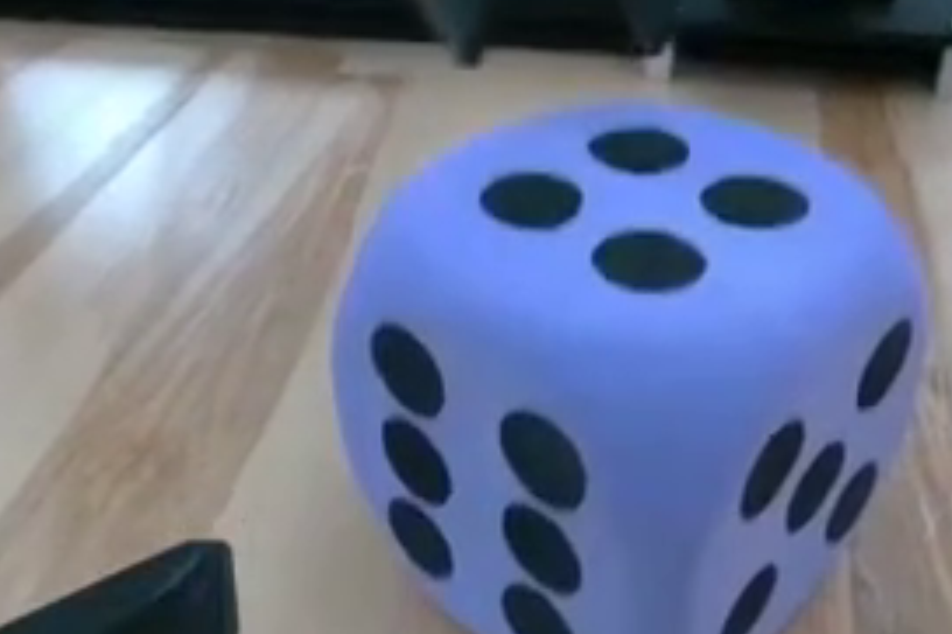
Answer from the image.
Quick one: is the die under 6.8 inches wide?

Yes

